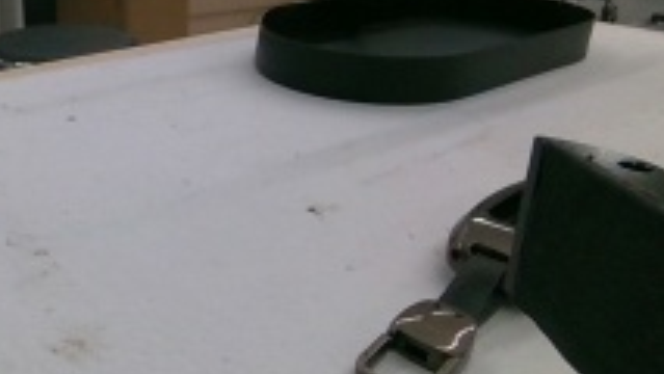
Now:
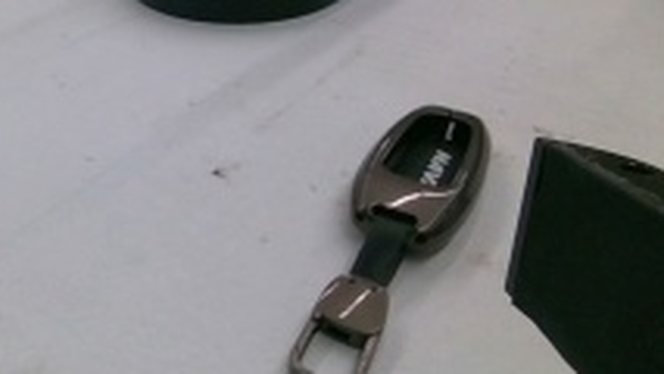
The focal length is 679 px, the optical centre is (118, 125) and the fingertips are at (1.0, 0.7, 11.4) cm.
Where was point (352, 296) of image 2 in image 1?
[427, 311]
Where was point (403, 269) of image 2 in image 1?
[499, 316]
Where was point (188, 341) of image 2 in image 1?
[253, 333]
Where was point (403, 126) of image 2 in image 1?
[514, 188]
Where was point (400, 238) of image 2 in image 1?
[495, 278]
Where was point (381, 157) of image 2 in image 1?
[486, 205]
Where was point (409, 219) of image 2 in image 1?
[505, 259]
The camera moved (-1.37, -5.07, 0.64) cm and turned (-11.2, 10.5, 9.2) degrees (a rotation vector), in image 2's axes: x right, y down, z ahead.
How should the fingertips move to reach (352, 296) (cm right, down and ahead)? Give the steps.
In image 1: (427, 311)
Lens distortion: small
Without the rotation = (427, 311) rotated by (11.2, -10.5, -9.2) degrees = (294, 130)
Parallax in y = 130 − 296 = -166 px
Pixels from centre = 130 − 125 = 5 px
Depth = (focal length × move down − pixels from centre × move ahead) / parallax = (679 × (-5.07) − 5 × 0.64) / (-166) = (-3442.53 − 3.2) / (-166) = -3445.73 / (-166) = 20.8 cm
Right of the camera = (x − centre x) × depth / focal length = (352 − 118) × 20.8 / 679 = 7.2 cm
Down from the camera = (y − centre y) × depth / focal length = (296 − 125) × 20.8 / 679 = 5.2 cm
Offset = (right, down, depth) − fingertips = (7.2, 5.2, 20.8) − (1.0, 0.7, 11.4) = (6.2, 4.5, 9.4) cm
If I closed now, would that point be between the fingertips? no
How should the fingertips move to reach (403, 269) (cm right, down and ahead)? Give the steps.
In image 1: (499, 316)
Lens distortion: small
Without the rotation = (499, 316) rotated by (11.2, -10.5, -9.2) degrees = (354, 123)
Parallax in y = 123 − 269 = -146 px
Pixels from centre = 123 − 125 = -2 px
Depth = (focal length × move down − pixels from centre × move ahead) / parallax = (679 × (-5.07) − (-2) × 0.64) / (-146) = (-3442.53 − (-1.28)) / (-146) = -3441.25 / (-146) = 23.6 cm
Right of the camera = (x − centre x) × depth / focal length = (403 − 118) × 23.6 / 679 = 9.9 cm
Down from the camera = (y − centre y) × depth / focal length = (269 − 125) × 23.6 / 679 = 5.0 cm
Offset = (right, down, depth) − fingertips = (9.9, 5.0, 23.6) − (1.0, 0.7, 11.4) = (8.9, 4.3, 12.2) cm
If I closed now, would that point be between the fingertips? no
